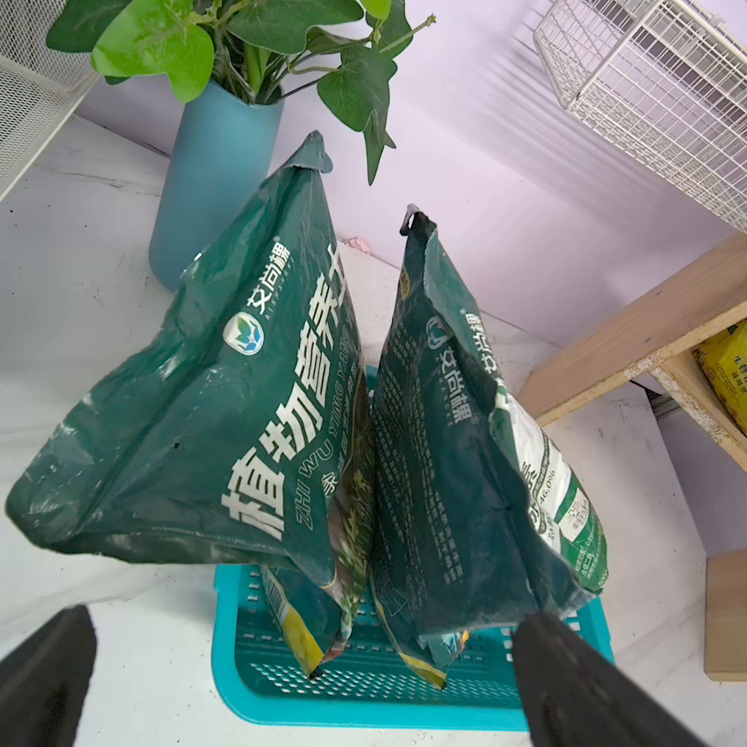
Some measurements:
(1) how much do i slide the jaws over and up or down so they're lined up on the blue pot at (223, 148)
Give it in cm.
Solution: left 7.3 centimetres, up 8.8 centimetres
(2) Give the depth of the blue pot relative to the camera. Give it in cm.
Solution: about 35.3 centimetres
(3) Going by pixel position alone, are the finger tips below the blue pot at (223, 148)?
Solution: yes
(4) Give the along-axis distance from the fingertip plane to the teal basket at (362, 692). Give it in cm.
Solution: about 11.4 centimetres
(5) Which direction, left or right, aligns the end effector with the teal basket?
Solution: right
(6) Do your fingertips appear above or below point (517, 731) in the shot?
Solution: above
